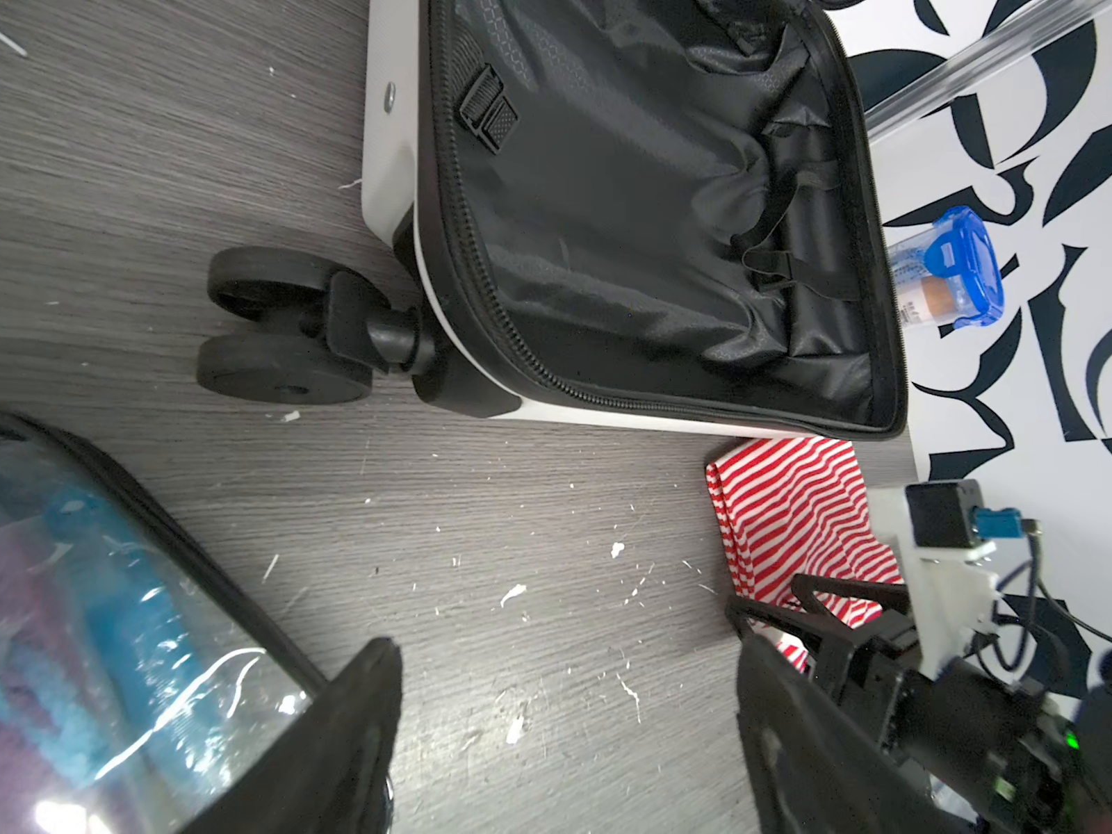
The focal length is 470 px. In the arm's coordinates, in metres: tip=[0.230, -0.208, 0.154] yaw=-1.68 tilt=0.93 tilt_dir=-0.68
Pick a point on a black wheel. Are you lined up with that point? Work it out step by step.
Black wheel: at (251, 366)
Going straight down, the gripper lands at: (363, 601)
Error right in the image ≈ -0.057 m
Error up in the image ≈ 0.076 m
Image right, in the arm's axes = (cos(yaw), sin(yaw)) = (cos(-1.68), sin(-1.68)) = (-0.109, -0.994)
Image up, in the arm's axes = (-sin(yaw), cos(yaw)) = (0.994, -0.109)
Move = error right × image right + error up × image up = -0.057 × (-0.109, -0.994) + 0.076 × (0.994, -0.109) = (0.082, 0.048) m
New position = tip + move = (0.230, -0.208) + (0.082, 0.048) = (0.312, -0.160) m
Length of the move = √(0.082² + 0.048²) = 0.095 m
Lined up (within 0.02 m)? 0.095 ≥ 0.02, so no
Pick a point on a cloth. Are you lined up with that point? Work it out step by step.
Cloth: at (785, 488)
Going straight down, the gripper lands at: (363, 601)
Error right in the image ≈ 0.312 m
Error up in the image ≈ 0.060 m
Image right, in the arm's axes = (cos(yaw), sin(yaw)) = (cos(-1.68), sin(-1.68)) = (-0.109, -0.994)
Image up, in the arm's axes = (-sin(yaw), cos(yaw)) = (0.994, -0.109)
Move = error right × image right + error up × image up = 0.312 × (-0.109, -0.994) + 0.060 × (0.994, -0.109) = (0.026, -0.317) m
New position = tip + move = (0.230, -0.208) + (0.026, -0.317) = (0.256, -0.525) m
Length of the move = √(0.026² + (-0.317)²) = 0.318 m
Lined up (within 0.02 m)? 0.318 ≥ 0.02, so no
